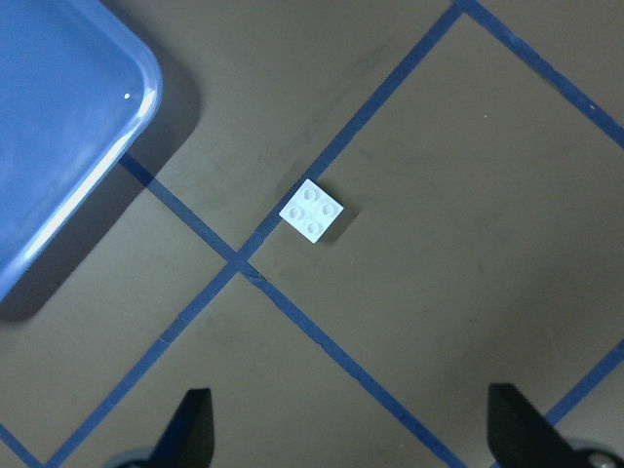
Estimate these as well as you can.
Q: What's the distance between the point at (x=276, y=307) and the point at (x=201, y=364)? I need it in centimeters.
A: ~7.3 cm.
Q: Give me the range from the camera to the point at (x=321, y=250). I need it in centimeters.
A: ~32.5 cm.
Q: For the log: distance between the point at (x=592, y=136) and the point at (x=586, y=368)? I need it in centimeters.
A: ~15.6 cm.
Q: How much distance separates the camera from the point at (x=263, y=309)? I need it in centimeters.
A: ~33.3 cm.
Q: Is it more than 23 cm from the camera to the point at (x=586, y=368)?
A: Yes.
Q: Please tell me the depth of the point at (x=176, y=311) as seen from the camera. I need it in centimeters.
A: ~34.1 cm.
Q: How far apart, point to point, are the point at (x=176, y=311) and the point at (x=321, y=250)? I need it in centimeters.
A: ~11.9 cm.
Q: Tell me how far into the scene the point at (x=276, y=307) sits, measured from the camera. I need it in centimeters.
A: ~33.2 cm.
